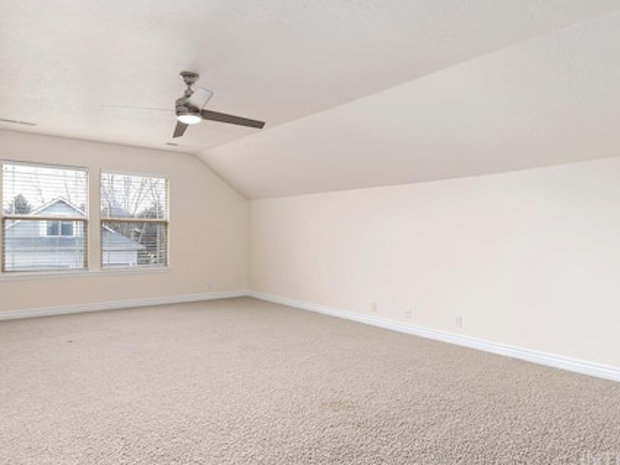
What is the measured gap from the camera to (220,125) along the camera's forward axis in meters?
5.17

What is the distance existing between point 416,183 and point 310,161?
1.39 m

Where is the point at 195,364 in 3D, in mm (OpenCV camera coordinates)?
(-1057, 1210, 3962)

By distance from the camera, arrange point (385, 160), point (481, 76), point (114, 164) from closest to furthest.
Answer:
1. point (481, 76)
2. point (385, 160)
3. point (114, 164)

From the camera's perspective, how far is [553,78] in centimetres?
324

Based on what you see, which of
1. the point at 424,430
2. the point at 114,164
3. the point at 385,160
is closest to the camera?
the point at 424,430

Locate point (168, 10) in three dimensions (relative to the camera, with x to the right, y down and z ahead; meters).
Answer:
(-0.85, -1.33, 2.58)

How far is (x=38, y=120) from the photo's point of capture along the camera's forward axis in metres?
5.06

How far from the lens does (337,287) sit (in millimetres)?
6365

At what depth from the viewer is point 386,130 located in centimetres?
457

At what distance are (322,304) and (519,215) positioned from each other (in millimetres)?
3147

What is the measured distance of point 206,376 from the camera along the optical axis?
3663 mm

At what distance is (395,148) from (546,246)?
177cm

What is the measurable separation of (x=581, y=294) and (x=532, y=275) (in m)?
0.43

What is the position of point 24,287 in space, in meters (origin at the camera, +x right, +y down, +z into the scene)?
(-3.85, 0.74, 5.72)

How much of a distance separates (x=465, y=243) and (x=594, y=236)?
4.00 ft

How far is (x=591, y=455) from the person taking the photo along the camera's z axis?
250cm

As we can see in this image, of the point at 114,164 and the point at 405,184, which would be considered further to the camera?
the point at 114,164

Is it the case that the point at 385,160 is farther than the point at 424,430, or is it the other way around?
the point at 385,160

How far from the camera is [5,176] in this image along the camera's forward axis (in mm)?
5591

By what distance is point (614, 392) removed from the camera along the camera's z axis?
3.49 meters

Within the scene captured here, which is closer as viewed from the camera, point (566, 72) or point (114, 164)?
point (566, 72)

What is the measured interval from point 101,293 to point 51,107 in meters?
2.90
